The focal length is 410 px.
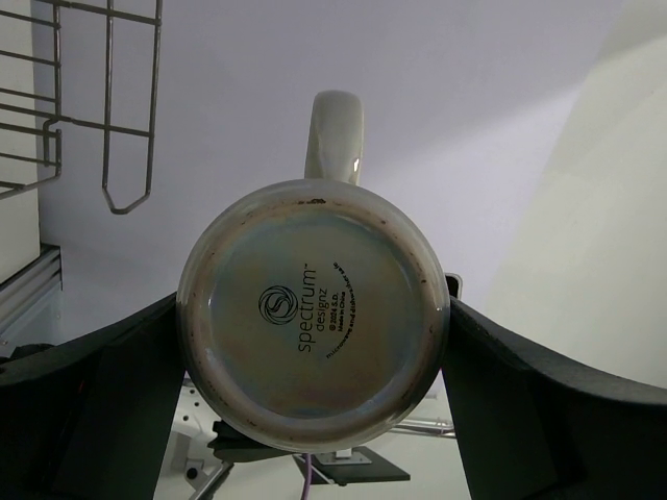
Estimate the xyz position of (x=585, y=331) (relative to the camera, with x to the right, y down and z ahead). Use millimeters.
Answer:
(670, 209, 1069)

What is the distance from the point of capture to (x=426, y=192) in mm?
783

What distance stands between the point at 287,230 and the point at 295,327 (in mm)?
27

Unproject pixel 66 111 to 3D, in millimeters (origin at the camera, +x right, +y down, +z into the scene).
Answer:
(-419, -222, 636)

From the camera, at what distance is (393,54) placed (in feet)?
2.197

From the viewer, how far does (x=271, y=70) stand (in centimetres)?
65.5

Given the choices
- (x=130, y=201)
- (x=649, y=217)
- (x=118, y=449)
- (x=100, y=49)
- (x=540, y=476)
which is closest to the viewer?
(x=540, y=476)

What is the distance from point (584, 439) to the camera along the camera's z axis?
60mm

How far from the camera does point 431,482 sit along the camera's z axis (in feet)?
3.952

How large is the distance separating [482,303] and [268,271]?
35.27 inches

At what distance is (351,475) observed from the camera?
81.7 centimetres

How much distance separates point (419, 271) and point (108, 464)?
8.8cm

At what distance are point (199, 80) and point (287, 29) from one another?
0.160 meters

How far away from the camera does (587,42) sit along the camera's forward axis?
0.702m

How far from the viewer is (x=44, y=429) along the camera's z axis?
0.071m

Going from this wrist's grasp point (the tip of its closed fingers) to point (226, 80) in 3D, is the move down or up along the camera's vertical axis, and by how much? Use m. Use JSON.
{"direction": "up", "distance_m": 0.294}

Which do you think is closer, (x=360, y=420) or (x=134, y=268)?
(x=360, y=420)

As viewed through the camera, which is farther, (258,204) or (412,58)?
(412,58)

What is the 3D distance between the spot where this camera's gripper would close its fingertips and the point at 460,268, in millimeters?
776

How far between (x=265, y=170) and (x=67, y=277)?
1.392 feet

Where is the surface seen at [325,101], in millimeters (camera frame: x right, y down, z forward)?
(-2, -54, 145)

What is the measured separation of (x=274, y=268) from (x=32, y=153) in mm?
672

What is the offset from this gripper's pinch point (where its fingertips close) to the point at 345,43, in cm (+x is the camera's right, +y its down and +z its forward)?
(2.8, -35.5, 50.3)

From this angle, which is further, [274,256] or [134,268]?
[134,268]

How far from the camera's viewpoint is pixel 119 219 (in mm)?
722

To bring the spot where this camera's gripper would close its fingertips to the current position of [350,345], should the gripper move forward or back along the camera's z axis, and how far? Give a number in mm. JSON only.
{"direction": "back", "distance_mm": 35}

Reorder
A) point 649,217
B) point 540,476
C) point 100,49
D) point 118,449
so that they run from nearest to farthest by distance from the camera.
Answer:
point 540,476, point 118,449, point 100,49, point 649,217
